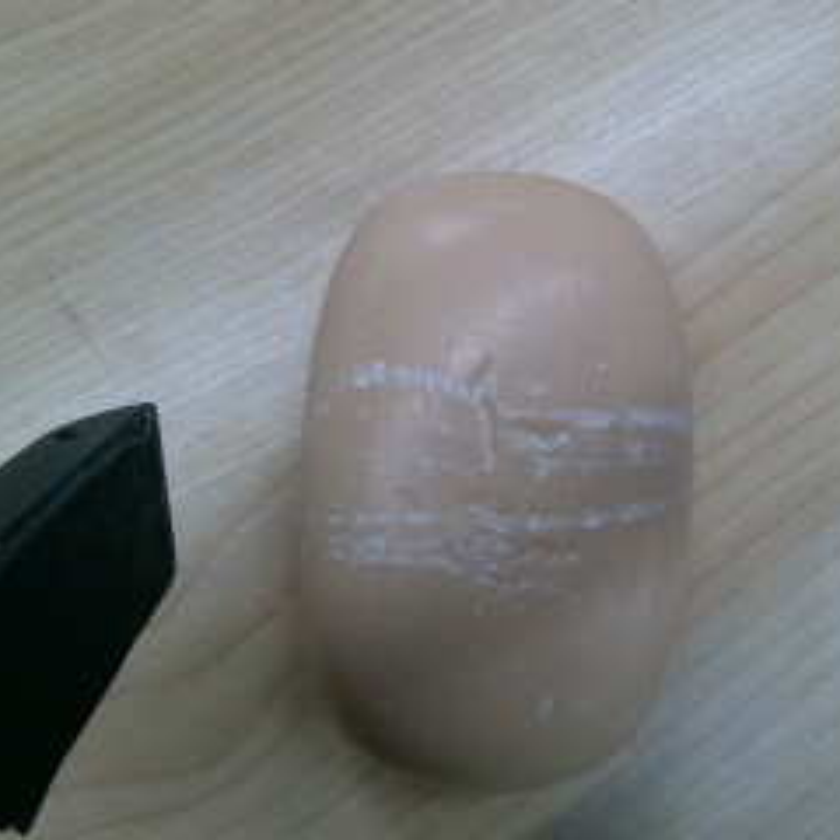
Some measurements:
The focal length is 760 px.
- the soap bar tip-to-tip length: 3.5 in
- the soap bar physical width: 2.2 in
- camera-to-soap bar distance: 4.0 in
